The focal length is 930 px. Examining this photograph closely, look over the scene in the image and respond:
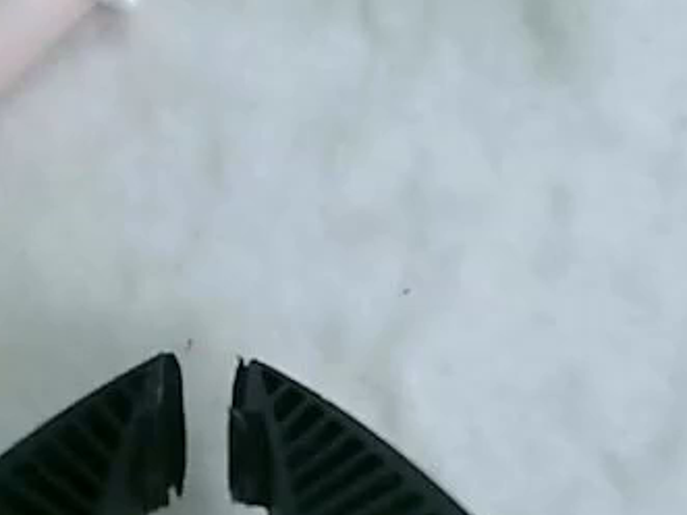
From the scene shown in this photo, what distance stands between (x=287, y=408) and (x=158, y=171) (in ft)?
0.195

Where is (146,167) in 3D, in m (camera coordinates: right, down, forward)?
(-0.036, -0.016, 0.167)

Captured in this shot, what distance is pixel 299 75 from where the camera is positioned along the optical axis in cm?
17.0

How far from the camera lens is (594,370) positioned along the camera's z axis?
0.171 metres

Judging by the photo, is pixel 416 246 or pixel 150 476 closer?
pixel 150 476

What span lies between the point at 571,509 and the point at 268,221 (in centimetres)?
7.3

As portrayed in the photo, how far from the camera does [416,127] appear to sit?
0.562ft

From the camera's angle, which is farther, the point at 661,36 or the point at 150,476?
the point at 661,36

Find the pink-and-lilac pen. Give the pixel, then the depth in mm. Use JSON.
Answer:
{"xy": [17, 17], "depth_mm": 156}

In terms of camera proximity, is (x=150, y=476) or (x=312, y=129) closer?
(x=150, y=476)

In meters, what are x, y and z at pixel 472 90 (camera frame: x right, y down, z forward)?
(0.023, -0.030, 0.173)

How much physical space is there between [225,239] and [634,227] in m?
0.073

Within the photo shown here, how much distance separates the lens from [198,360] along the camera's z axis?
0.541 feet

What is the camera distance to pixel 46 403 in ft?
0.533

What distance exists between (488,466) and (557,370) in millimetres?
21

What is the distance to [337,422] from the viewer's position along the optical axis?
12.1 centimetres

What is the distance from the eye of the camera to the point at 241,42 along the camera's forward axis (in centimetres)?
17.0

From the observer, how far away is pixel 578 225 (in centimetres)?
17.2
